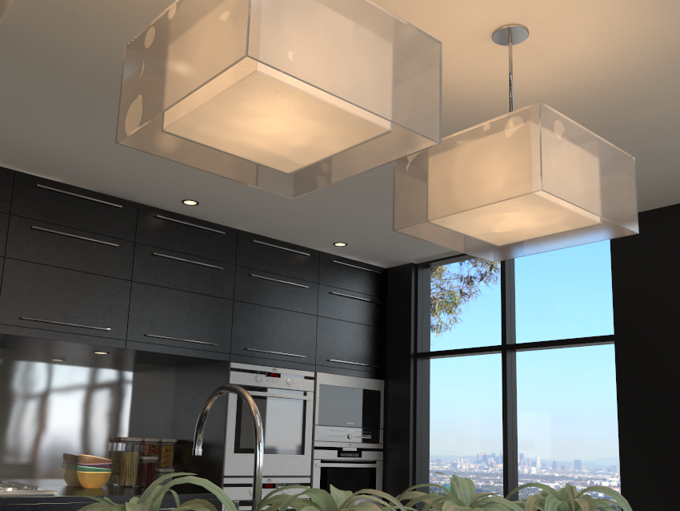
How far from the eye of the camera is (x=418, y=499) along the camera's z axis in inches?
58.5

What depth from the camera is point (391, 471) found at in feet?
16.9

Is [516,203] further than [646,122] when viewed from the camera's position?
No

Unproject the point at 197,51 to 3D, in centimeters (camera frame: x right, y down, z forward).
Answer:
(-29, -41, 144)

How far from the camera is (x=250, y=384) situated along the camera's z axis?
4.53 m

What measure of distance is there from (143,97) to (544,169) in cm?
105

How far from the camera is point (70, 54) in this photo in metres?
2.64

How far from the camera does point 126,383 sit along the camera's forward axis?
467 cm

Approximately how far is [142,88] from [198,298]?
2869 millimetres

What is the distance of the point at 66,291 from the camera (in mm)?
3817

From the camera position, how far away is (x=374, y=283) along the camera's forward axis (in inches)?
215

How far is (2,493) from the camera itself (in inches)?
137

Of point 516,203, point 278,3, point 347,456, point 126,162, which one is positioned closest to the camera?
point 278,3

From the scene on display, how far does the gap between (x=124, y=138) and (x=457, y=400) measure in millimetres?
3798

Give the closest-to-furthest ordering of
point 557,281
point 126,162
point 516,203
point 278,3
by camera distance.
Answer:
point 278,3 < point 516,203 < point 126,162 < point 557,281

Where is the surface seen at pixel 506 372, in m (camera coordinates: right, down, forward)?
(1.10, 0.77, 4.65)

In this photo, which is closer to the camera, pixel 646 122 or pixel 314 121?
pixel 314 121

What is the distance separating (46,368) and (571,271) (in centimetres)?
337

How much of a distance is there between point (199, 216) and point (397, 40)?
306 cm

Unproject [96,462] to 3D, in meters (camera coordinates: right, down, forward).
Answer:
(-1.50, 1.27, 4.23)

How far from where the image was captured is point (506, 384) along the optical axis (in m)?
4.63

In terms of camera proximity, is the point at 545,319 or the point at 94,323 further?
the point at 545,319

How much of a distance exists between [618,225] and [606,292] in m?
2.29
